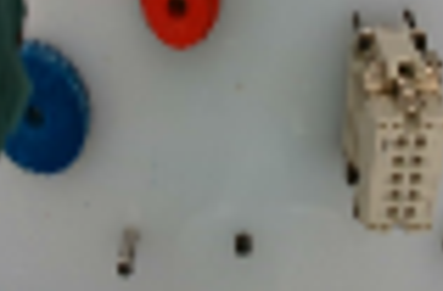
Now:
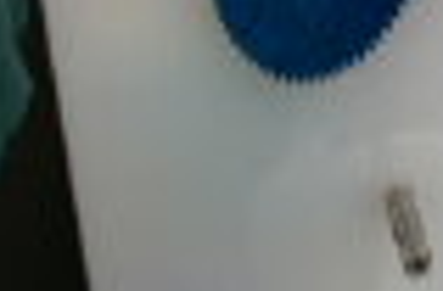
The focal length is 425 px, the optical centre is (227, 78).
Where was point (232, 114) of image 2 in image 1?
out of view
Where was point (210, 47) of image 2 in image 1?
out of view
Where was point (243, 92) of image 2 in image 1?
out of view
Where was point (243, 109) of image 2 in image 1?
out of view
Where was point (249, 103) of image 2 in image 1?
out of view
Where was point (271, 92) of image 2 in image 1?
out of view
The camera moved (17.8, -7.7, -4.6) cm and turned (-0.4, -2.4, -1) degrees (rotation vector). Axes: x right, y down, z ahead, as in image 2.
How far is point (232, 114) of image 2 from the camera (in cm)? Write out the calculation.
Match in image 1: out of view, so can't triangulate
Depth by eye ~ 30.0 cm
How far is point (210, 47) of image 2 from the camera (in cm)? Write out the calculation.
Match in image 1: out of view, so can't triangulate
Depth by eye ~ 28.5 cm
